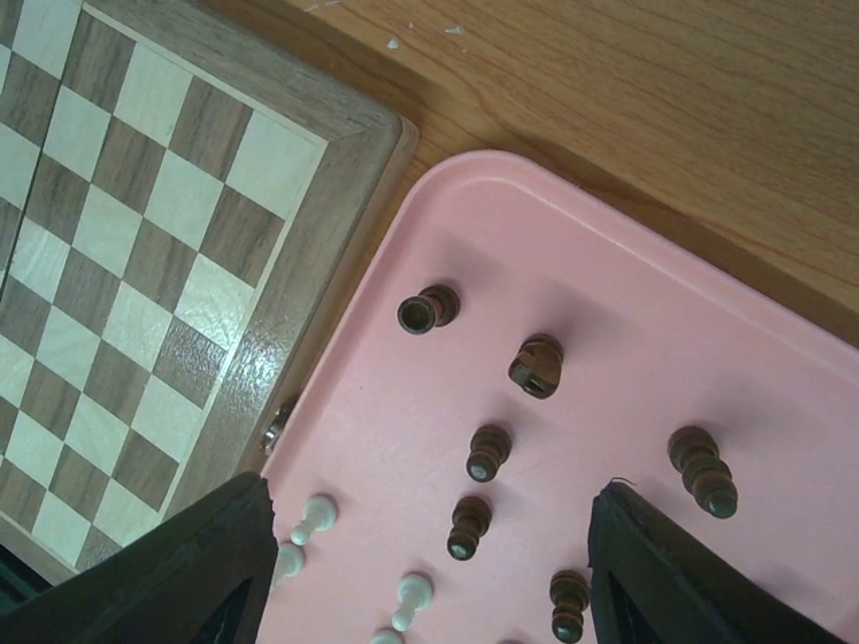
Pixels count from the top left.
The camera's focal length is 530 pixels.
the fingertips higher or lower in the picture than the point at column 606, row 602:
higher
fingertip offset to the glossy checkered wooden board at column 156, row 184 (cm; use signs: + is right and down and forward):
-11.5, -3.0, 14.3
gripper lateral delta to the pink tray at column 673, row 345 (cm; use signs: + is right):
8.5
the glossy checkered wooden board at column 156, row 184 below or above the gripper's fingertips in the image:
above
